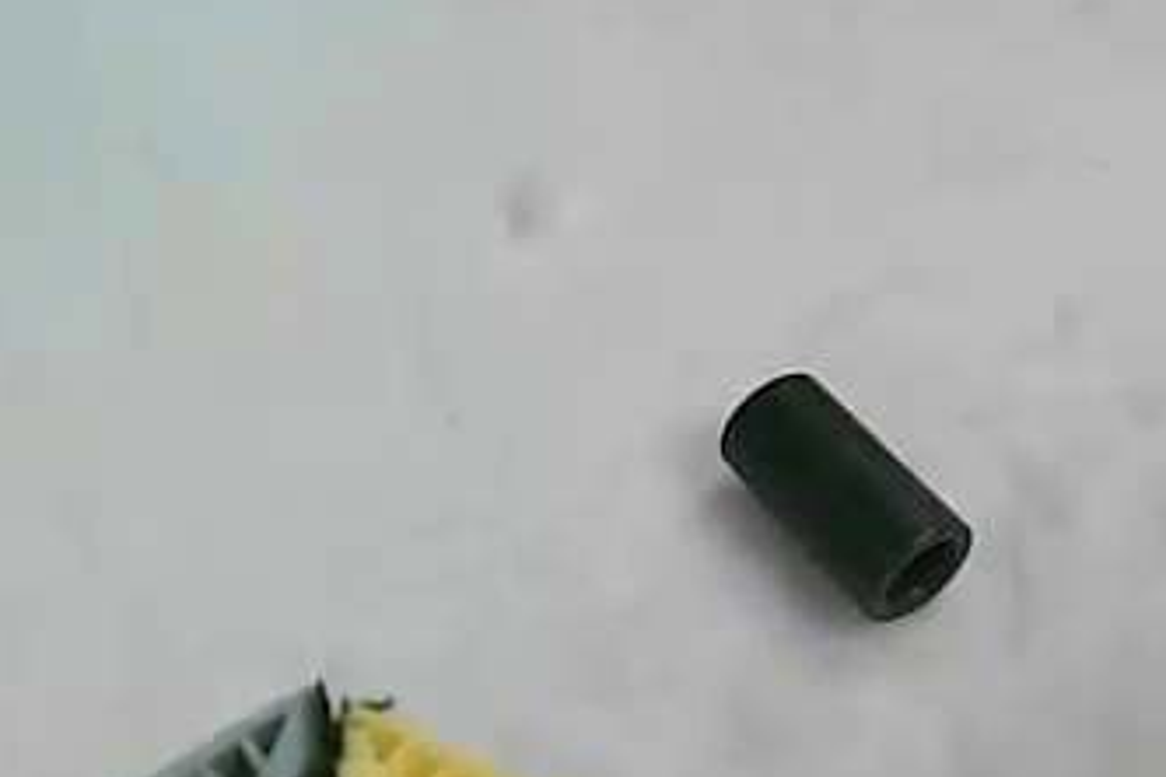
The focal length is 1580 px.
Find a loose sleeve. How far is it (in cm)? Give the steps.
Location: (849, 495)
Endpoints: (744, 400), (937, 593)
Size in the image = √((937 - 744)² + (593 - 400)²) = 273 px
Real size ≈ 3.7 cm
Depth = focal length · real size / size in the image = 1580 · 3.7 / 273 = 21.4 cm
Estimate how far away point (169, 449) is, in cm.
25.7
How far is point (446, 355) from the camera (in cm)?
26.1
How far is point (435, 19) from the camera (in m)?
0.32
